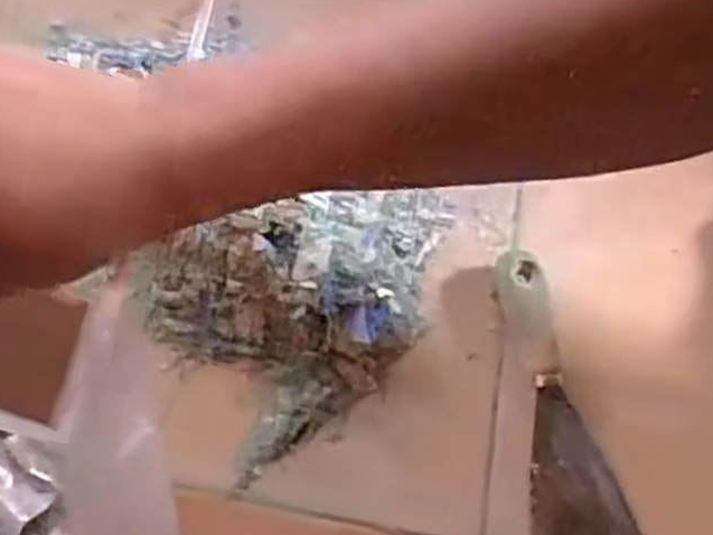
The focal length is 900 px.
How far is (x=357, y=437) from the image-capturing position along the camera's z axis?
558 millimetres

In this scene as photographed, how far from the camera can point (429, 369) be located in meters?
0.577

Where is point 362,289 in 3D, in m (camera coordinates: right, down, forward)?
(0.003, 0.014, 0.567)

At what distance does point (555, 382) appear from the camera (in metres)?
0.560

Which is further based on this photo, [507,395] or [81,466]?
[507,395]

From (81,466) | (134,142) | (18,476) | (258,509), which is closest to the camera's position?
(134,142)

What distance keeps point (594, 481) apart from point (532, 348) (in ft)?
0.282

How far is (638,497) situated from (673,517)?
22 mm

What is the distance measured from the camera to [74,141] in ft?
0.827

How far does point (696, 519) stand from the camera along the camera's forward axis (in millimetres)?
547

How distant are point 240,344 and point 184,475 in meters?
0.089

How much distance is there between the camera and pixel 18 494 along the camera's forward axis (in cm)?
46.5

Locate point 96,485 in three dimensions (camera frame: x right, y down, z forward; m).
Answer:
(-0.125, 0.105, 0.422)

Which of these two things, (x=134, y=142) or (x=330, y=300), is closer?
(x=134, y=142)

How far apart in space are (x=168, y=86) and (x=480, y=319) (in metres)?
0.361

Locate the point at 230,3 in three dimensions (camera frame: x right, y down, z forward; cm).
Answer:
(-9.4, -19.6, 66.6)

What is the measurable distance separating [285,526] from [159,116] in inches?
13.08

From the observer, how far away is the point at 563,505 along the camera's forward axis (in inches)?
21.39

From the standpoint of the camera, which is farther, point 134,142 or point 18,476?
point 18,476

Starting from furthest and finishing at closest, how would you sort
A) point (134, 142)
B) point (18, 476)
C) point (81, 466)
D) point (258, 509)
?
point (258, 509)
point (18, 476)
point (81, 466)
point (134, 142)

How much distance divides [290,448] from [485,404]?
0.125 metres

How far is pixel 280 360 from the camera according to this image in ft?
1.849

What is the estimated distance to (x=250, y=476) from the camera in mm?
538
